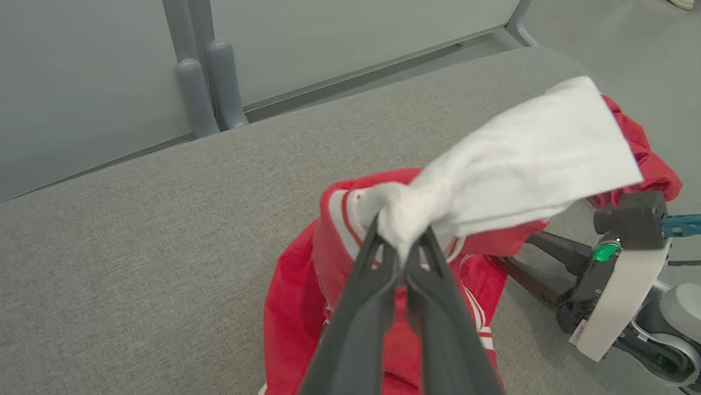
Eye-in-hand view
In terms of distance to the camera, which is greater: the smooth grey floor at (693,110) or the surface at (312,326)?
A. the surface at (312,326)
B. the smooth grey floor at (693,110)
B
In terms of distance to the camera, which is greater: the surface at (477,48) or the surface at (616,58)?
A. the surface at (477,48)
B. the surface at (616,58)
B
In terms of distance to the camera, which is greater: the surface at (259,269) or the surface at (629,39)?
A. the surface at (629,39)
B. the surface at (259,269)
A
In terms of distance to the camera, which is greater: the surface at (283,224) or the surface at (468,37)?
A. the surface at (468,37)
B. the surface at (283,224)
A
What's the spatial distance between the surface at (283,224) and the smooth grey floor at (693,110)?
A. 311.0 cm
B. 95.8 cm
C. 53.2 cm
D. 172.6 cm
D
